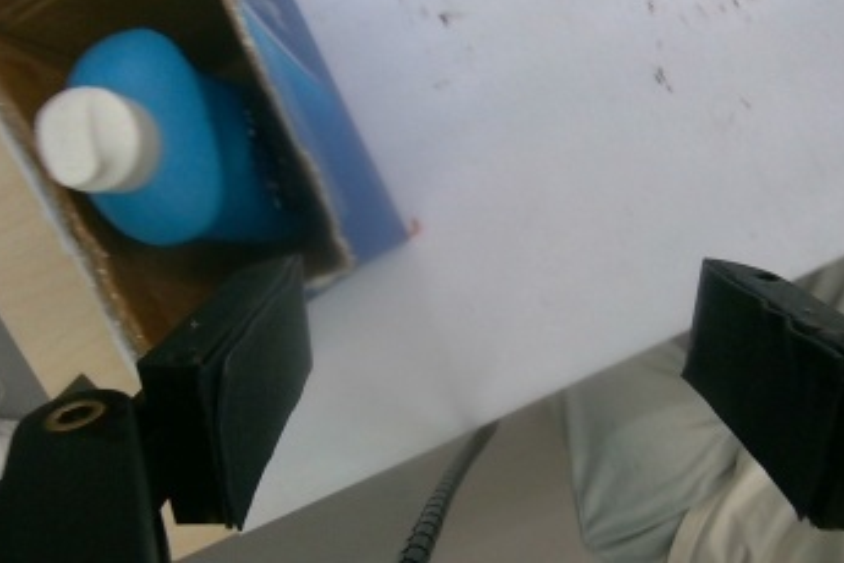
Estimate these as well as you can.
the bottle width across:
0.104m
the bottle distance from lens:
0.171m
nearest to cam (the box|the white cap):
The white cap
